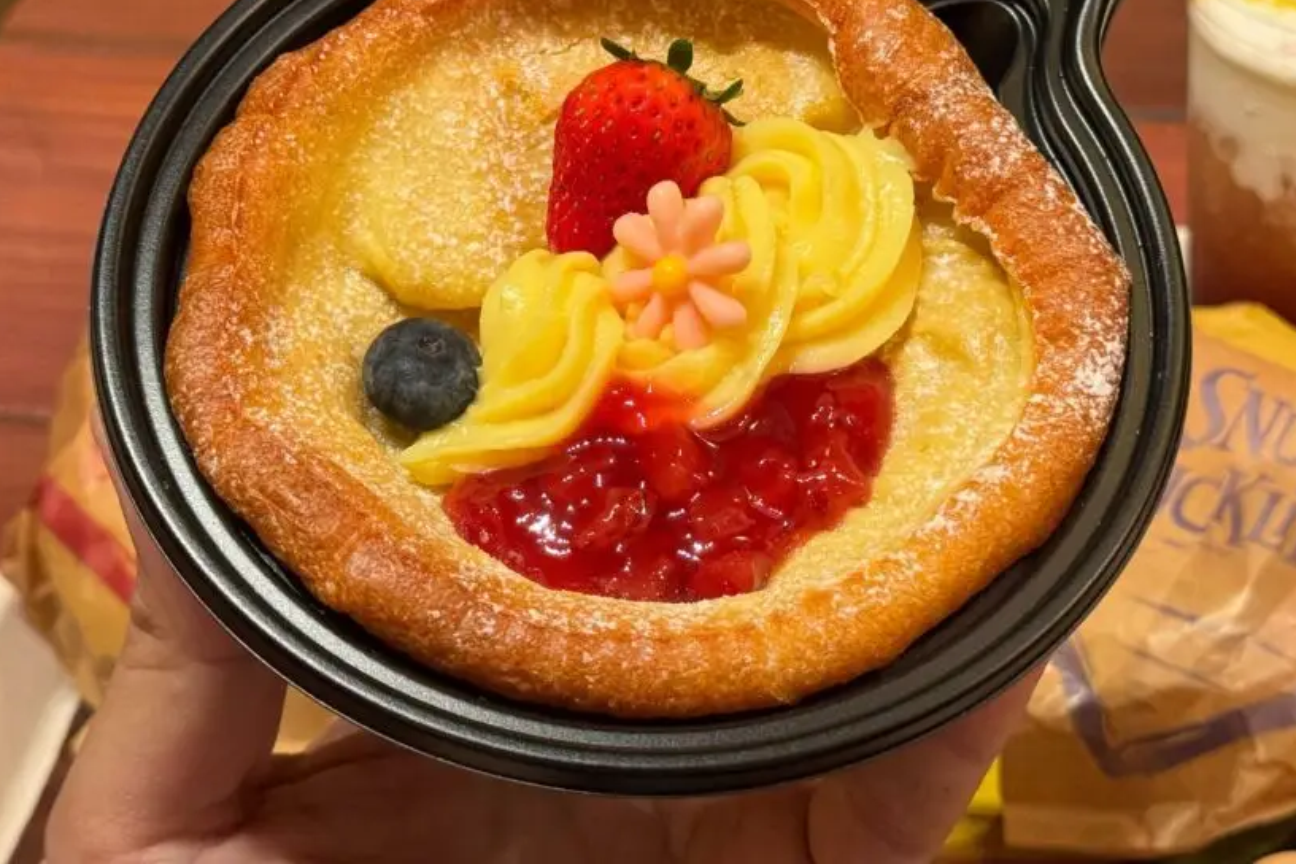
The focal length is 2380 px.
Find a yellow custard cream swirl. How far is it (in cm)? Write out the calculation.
Location: (782, 293)
Opposite edges: (401, 459), (914, 196)
Apparent size = √((914 − 401)² + (459 − 196)²) = 576 px
Actual size ≈ 8.8 cm
Depth = focal length × actual size ÷ apparent size = 2380 × 8.8 ÷ 576 = 36.4 cm
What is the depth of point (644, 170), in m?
0.362
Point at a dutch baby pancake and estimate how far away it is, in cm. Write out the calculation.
Location: (642, 318)
Opposite edges: (188, 283), (1123, 351)
Apparent size = √((1123 − 188)² + (351 − 283)²) = 937 px
Actual size ≈ 14.2 cm
Depth = focal length × actual size ÷ apparent size = 2380 × 14.2 ÷ 937 = 36.1 cm
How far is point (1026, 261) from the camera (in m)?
0.358
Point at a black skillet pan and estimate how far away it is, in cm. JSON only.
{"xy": [1041, 72], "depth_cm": 37.8}
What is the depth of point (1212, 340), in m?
0.487
